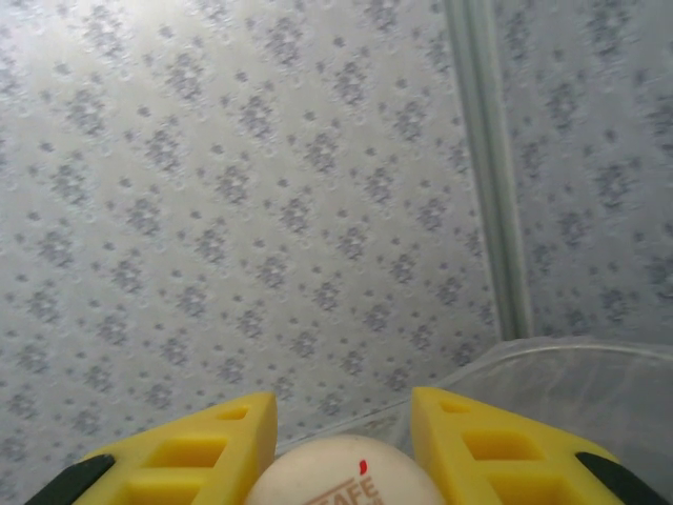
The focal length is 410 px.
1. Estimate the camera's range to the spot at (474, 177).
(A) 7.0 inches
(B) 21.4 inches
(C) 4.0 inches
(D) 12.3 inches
B
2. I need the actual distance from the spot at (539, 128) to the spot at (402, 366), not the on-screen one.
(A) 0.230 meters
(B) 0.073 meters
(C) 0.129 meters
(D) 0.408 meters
D
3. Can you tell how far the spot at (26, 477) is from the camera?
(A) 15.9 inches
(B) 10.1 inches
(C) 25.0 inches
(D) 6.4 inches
C
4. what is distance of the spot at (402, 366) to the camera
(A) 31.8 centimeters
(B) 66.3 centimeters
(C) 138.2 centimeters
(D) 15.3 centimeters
B
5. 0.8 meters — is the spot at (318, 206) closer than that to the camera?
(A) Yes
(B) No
A
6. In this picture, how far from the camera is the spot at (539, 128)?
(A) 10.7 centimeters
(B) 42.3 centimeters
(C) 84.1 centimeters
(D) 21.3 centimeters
B
